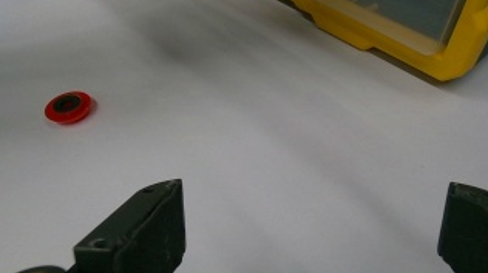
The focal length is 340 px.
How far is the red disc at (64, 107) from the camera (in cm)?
23.2
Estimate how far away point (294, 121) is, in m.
0.220
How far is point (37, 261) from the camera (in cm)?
16.7
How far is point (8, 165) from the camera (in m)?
0.204
